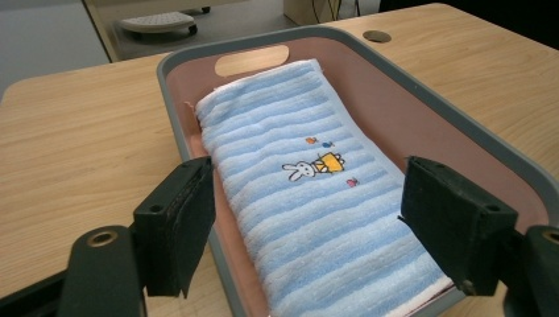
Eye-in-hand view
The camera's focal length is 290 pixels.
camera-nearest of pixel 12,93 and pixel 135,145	pixel 135,145
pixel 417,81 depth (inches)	9.3
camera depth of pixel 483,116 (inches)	13.7
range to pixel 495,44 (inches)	19.1
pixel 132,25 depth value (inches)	64.3
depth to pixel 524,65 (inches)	17.2
